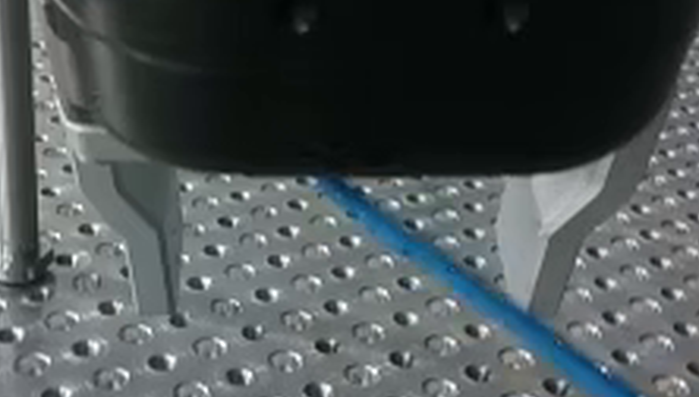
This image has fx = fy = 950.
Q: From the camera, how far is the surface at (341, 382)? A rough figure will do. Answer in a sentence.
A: The depth of the surface at (341, 382) is 9 in.
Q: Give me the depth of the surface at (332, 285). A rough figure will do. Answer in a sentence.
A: Along the camera's viewing axis, the surface at (332, 285) is 11 in out.
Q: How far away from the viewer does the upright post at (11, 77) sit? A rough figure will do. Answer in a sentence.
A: The upright post at (11, 77) appears at a camera distance of 9 in.
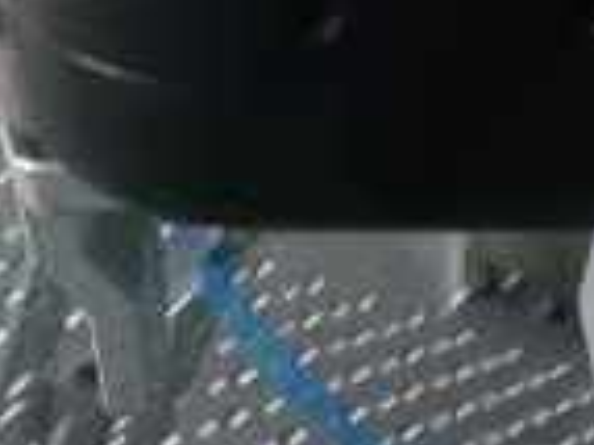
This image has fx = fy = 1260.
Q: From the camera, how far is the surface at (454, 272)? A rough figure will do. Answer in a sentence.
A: The depth of the surface at (454, 272) is 20 in.
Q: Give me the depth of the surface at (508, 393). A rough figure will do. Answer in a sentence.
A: Along the camera's viewing axis, the surface at (508, 393) is 18 in out.
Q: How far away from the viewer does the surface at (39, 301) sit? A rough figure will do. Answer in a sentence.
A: The surface at (39, 301) appears at a camera distance of 8 in.
